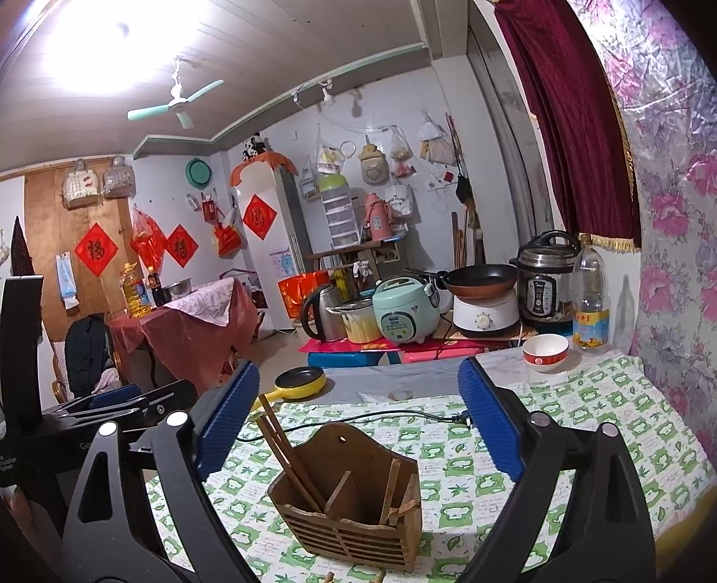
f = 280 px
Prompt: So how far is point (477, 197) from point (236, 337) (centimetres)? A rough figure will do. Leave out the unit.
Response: 211

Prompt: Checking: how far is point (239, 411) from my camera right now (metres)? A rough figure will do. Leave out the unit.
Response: 0.09

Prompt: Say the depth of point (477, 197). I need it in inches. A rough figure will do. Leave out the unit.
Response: 76

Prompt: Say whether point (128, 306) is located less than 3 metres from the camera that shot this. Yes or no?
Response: yes

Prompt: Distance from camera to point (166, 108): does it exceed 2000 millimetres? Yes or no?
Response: no

